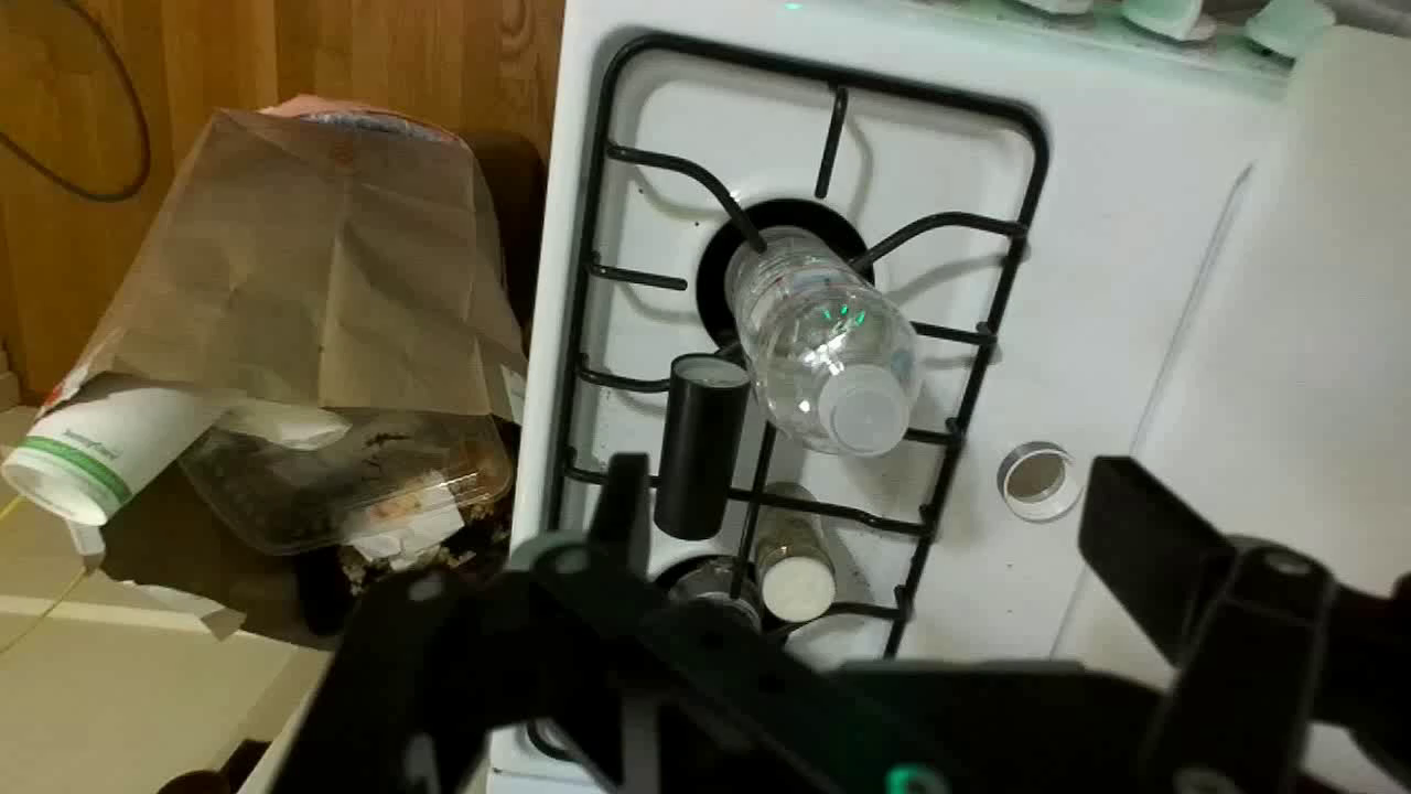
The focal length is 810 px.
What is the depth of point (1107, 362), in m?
0.45
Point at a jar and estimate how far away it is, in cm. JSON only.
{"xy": [795, 580], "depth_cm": 42.8}
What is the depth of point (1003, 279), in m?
0.43
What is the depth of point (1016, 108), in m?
0.40
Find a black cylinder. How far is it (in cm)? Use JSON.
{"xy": [701, 446], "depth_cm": 40.6}
